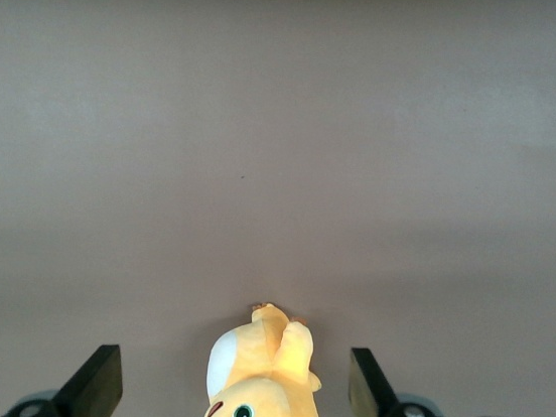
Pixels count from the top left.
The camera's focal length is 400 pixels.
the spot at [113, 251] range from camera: 536 millimeters.
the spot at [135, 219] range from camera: 531 millimeters.
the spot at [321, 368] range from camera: 567 millimeters.
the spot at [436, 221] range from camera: 537 millimeters.
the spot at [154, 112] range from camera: 513 millimeters.
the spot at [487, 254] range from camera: 546 millimeters.
